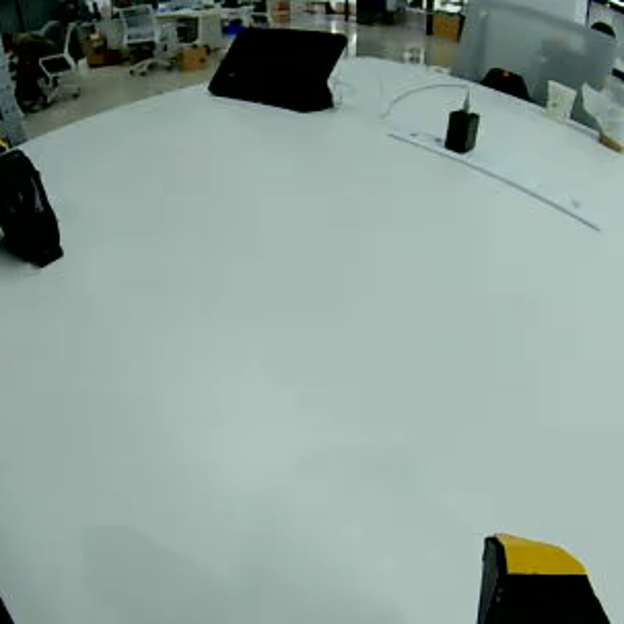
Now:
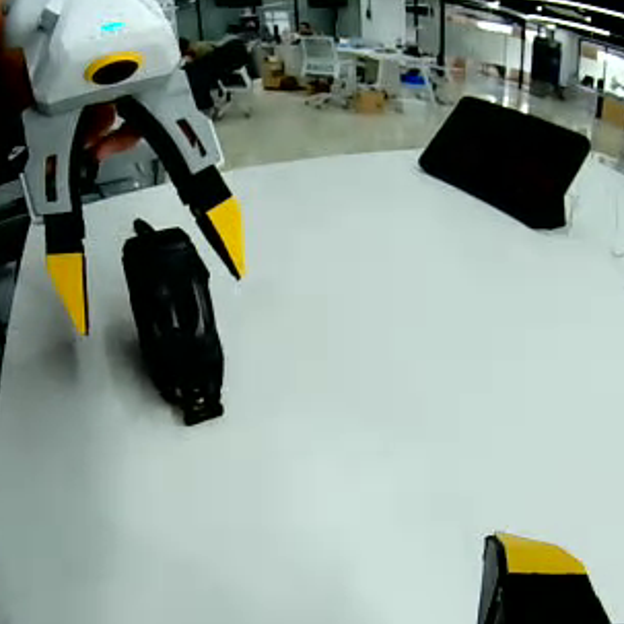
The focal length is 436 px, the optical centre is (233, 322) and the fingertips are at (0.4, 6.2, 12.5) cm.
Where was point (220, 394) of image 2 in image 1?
[59, 244]
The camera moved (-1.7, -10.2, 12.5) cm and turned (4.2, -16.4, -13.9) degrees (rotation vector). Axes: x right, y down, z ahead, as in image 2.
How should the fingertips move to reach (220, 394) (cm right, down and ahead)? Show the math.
Same point in image 1: (59, 244)
Lens distortion: too large to triangulate
Depth ≈ 25.1 cm
Right of the camera = (x - centre x) × depth / focal length = (220 - 233) × 25.1 / 436 = -0.7 cm
Down from the camera = (y - centre y) × depth / focal length = (394 - 322) × 25.1 / 436 = 4.1 cm
From the fingertips = (right, down, depth) - fingertips = (-0.7, 4.1, 25.1) - (0.4, 6.2, 12.5) = (-1.1, -2.1, 12.6) cm
Would the fingertips close on that exact spot? no
